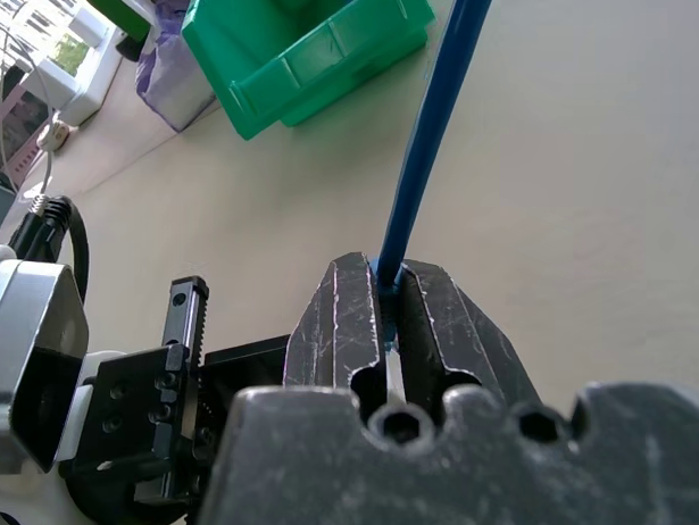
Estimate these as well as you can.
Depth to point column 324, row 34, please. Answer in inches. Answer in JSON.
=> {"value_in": 9.0}
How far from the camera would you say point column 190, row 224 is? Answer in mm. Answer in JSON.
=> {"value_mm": 315}
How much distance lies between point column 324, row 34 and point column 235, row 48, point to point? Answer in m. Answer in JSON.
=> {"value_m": 0.069}
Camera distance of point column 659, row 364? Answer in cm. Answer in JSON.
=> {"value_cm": 11.7}
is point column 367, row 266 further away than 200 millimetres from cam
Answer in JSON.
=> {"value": false}
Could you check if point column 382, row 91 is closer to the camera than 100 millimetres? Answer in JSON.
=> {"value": false}
